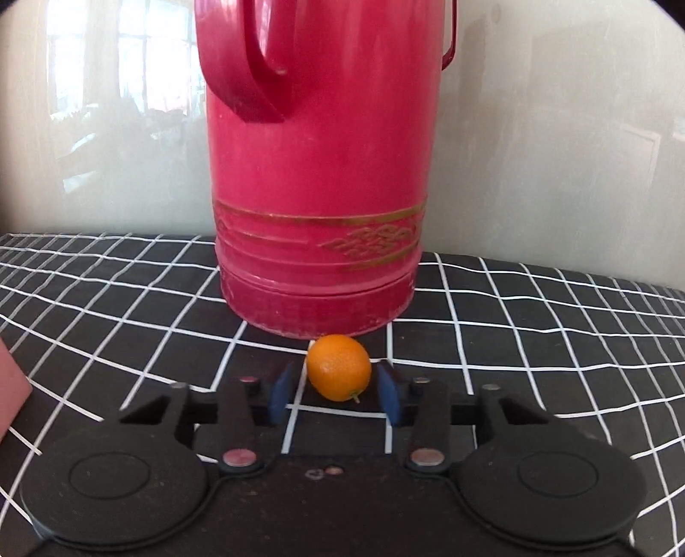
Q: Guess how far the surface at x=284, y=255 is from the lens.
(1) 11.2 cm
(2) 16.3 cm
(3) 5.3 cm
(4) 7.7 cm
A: 2
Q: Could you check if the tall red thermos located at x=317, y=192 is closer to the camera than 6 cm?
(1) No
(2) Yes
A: 1
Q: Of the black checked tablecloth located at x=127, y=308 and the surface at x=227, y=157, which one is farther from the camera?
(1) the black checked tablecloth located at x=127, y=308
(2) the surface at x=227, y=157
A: 1
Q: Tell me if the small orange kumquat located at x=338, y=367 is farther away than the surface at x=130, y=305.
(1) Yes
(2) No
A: 2
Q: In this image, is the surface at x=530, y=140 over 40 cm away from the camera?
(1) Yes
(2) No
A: 2
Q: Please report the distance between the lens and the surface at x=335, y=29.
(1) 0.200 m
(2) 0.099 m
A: 2
